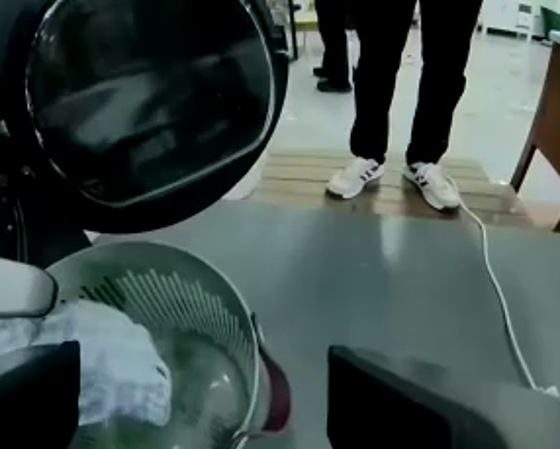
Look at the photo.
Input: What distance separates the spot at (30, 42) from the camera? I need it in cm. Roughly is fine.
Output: The spot at (30, 42) sits about 21 cm away.
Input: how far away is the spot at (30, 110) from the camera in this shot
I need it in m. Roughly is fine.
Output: Close to 0.24 m.
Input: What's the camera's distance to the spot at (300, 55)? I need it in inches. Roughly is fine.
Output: Its depth is about 120 in.
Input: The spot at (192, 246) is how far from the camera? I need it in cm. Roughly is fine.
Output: 77 cm.
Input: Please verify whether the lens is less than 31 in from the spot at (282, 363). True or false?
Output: True
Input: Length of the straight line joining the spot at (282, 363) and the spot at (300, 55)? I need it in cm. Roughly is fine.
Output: Looks like 329 cm.
